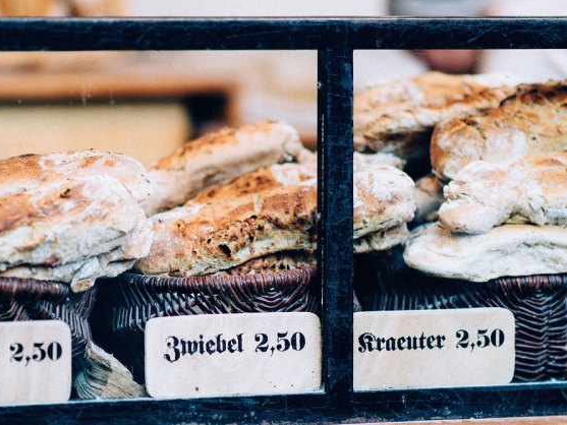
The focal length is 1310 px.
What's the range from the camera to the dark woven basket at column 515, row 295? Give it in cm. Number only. 95.7
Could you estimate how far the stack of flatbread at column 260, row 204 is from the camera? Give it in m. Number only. 0.975
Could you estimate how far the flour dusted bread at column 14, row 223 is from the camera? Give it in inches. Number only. 34.9
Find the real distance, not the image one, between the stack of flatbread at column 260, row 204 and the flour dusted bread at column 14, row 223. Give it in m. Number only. 0.189
